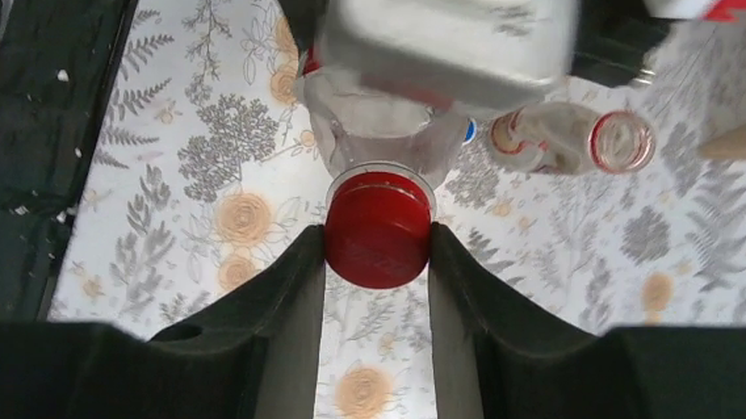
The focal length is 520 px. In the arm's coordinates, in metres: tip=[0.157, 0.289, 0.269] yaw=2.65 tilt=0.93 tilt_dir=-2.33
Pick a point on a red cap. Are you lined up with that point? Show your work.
Red cap: at (377, 226)
Going straight down, the gripper lands at: (377, 236)
Offset right in the image ≈ -0.005 m
Offset up in the image ≈ 0.004 m
Image right, in the arm's axes = (cos(yaw), sin(yaw)) = (cos(2.65), sin(2.65)) = (-0.882, 0.472)
Image up, in the arm's axes = (-sin(yaw), cos(yaw)) = (-0.472, -0.882)
Move = offset right × image right + offset up × image up = -0.005 × (-0.882, 0.472) + 0.004 × (-0.472, -0.882) = (0.003, -0.006) m
New position = tip + move = (0.157, 0.289) + (0.003, -0.006) = (0.160, 0.283) m
Length of the move = √(0.003² + (-0.006)²) = 0.007 m
Lined up (within 0.02 m)? 0.007 < 0.02, so yes
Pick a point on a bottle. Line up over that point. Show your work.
Bottle: at (561, 138)
Going straight down, the gripper lands at: (377, 236)
Offset right in the image ≈ 0.189 m
Offset up in the image ≈ 0.045 m
Image right, in the arm's axes = (cos(yaw), sin(yaw)) = (cos(2.65), sin(2.65)) = (-0.882, 0.472)
Image up, in the arm's axes = (-sin(yaw), cos(yaw)) = (-0.472, -0.882)
Move = offset right × image right + offset up × image up = 0.189 × (-0.882, 0.472) + 0.045 × (-0.472, -0.882) = (-0.188, 0.050) m
New position = tip + move = (0.157, 0.289) + (-0.188, 0.050) = (-0.031, 0.339) m
Length of the move = √((-0.188)² + 0.050²) = 0.195 m
Lined up to begin with (within 0.02 m)? 0.195 ≥ 0.02, so no
